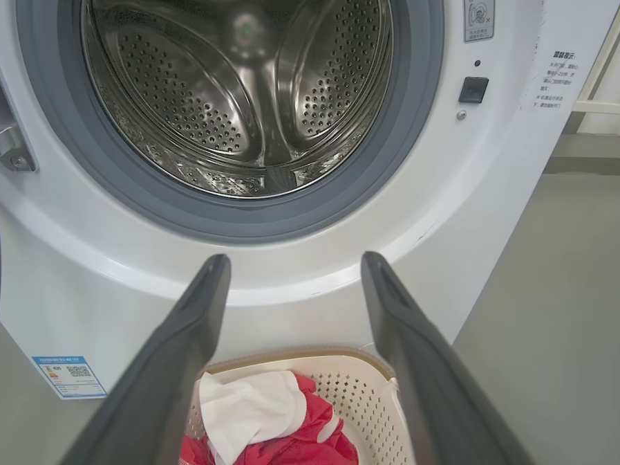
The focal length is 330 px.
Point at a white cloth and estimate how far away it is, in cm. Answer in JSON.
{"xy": [253, 408], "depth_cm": 40.6}
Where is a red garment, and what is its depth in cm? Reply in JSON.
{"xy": [298, 448], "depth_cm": 40.6}
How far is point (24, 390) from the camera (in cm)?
49.6
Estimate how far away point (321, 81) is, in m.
0.633
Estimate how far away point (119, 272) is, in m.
0.382
